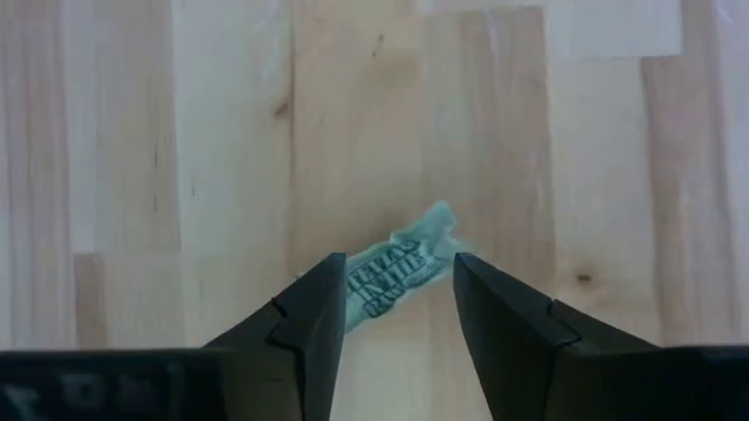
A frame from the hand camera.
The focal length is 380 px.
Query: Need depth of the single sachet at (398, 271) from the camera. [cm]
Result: 12.2 cm.
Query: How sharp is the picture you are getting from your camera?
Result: The picture is rather soft and blurry, so fine details are hard to make out.
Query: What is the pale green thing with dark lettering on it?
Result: It looks like a small, slightly crumpled sachet.
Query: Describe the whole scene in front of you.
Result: I am looking at a wooden surface made of joined planks in lighter and darker tones, with a few dark knots. A small, wrinkled green packet printed with dark letters lies on it. The two black fingers of my gripper reach in from the bottom of the view, one on either side of the packet.
